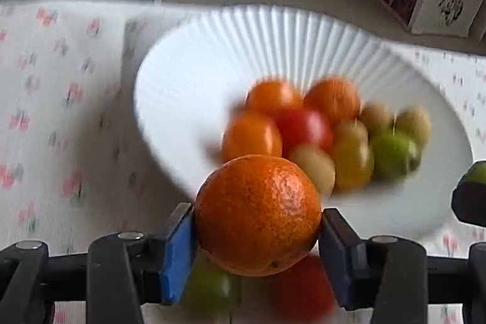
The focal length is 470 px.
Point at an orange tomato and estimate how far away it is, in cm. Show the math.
Location: (252, 134)
Edges: (223, 137), (278, 132)
Size in the image = sqrt((278 - 223)**2 + (137 - 132)**2) = 55 px
Actual size ~ 2.9 cm
Depth = focal length * actual size / size in the image = 470 * 2.9 / 55 = 24.8 cm
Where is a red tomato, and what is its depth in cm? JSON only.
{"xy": [301, 125], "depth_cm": 26.3}
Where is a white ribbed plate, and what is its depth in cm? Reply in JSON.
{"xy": [200, 72], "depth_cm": 29.7}
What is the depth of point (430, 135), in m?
0.282
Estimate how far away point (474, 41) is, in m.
1.277
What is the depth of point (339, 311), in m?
0.220
